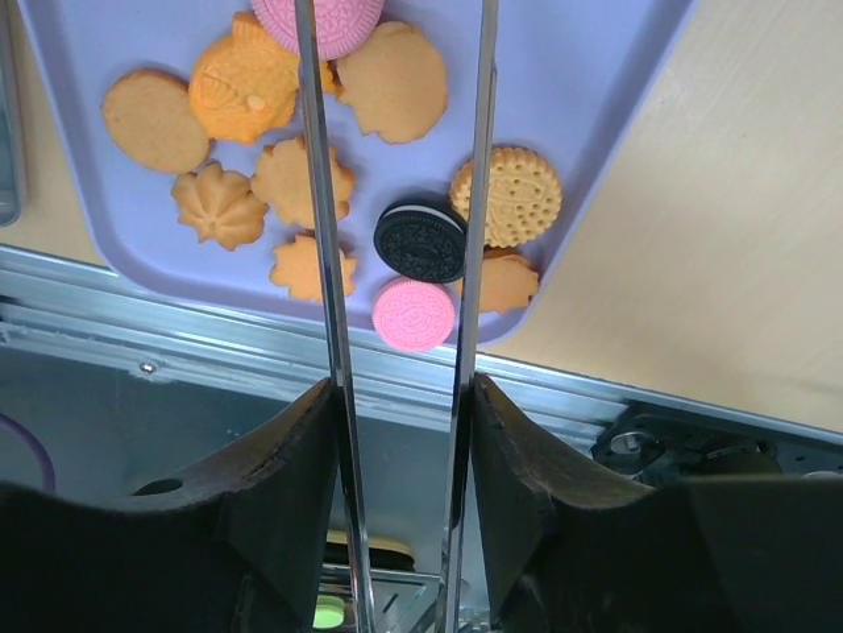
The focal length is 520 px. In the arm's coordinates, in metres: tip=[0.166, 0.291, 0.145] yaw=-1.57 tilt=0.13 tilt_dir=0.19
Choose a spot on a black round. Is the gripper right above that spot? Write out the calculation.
Black round: pixel (419, 244)
Where the gripper would land: (416, 202)
Offset right in the picture ≈ 0.001 m
Offset up in the picture ≈ -0.020 m
Picture right, in the arm's axes = (cos(yaw), sin(yaw)) = (cos(-1.57), sin(-1.57)) = (0.001, -1.000)
Picture up, in the arm's axes = (-sin(yaw), cos(yaw)) = (1.000, 0.001)
Move = offset right × picture right + offset up × picture up = 0.001 × (0.001, -1.000) + (-0.020) × (1.000, 0.001) = (-0.020, -0.001) m
Goal = tip + move = (0.166, 0.291) + (-0.020, -0.001) = (0.146, 0.290) m
Length of the move = √((-0.020)² + (-0.001)²) = 0.02002 m
Lined up (within 0.02 m)? 0.02002 ≥ 0.02, so no
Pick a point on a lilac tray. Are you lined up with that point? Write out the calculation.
Lilac tray: pixel (577, 60)
Where the gripper would land: (416, 202)
Offset right in the picture ≈ 0.061 m
Offset up in the picture ≈ 0.054 m
Picture right, in the arm's axes = (cos(yaw), sin(yaw)) = (cos(-1.57), sin(-1.57)) = (0.001, -1.000)
Picture up, in the arm's axes = (-sin(yaw), cos(yaw)) = (1.000, 0.001)
Move = offset right × picture right + offset up × picture up = 0.061 × (0.001, -1.000) + 0.054 × (1.000, 0.001) = (0.054, -0.061) m
Goal = tip + move = (0.166, 0.291) + (0.054, -0.061) = (0.220, 0.230) m
Length of the move = √(0.054² + (-0.061)²) = 0.081 m
Lined up (within 0.02 m)? 0.081 ≥ 0.02, so no
